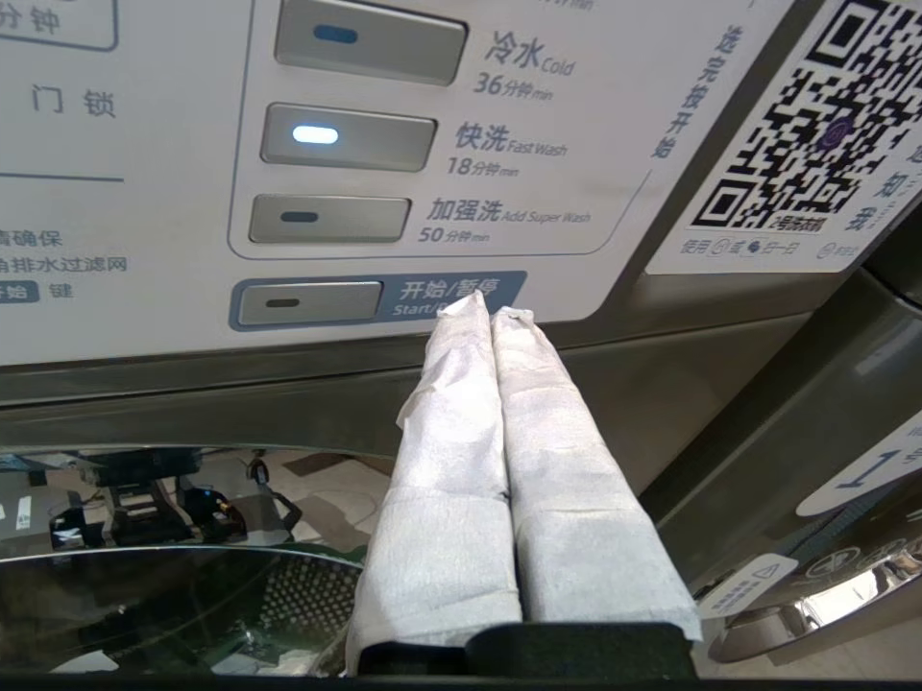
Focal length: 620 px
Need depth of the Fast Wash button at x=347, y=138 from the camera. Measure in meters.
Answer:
It's about 0.099 m away.
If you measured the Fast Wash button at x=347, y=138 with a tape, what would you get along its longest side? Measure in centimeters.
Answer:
Roughly 2.8 cm at its longest.
